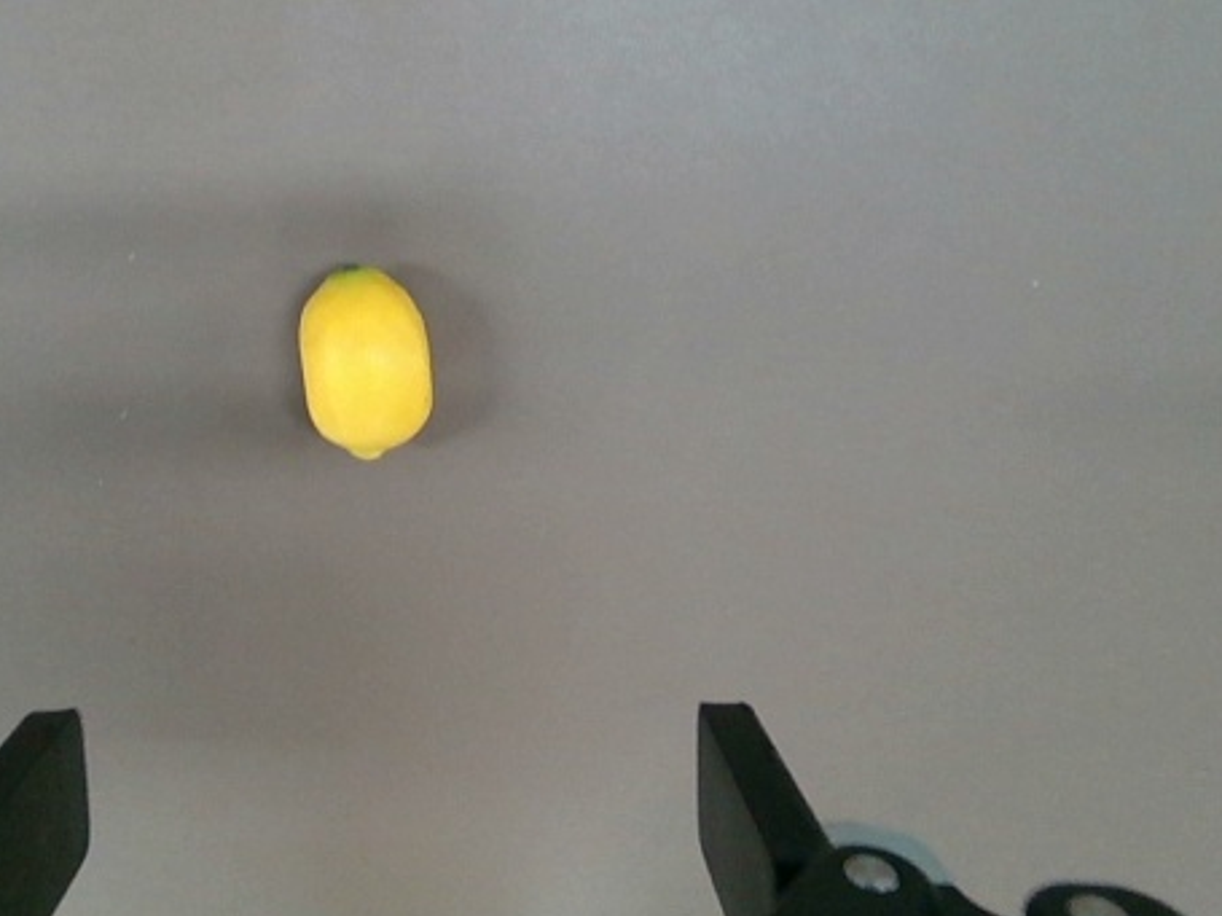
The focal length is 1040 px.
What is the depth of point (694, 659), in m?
0.560
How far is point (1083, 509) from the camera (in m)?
0.532
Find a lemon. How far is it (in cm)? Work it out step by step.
Location: (361, 326)
Edges: (354, 266), (377, 455)
Size in the image = √((377 - 354)² + (455 - 266)²) = 190 px
True size ≈ 9.0 cm
Distance = focal length · true size / size in the image = 1040 · 9.0 / 190 = 49.3 cm
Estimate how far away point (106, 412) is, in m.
0.542
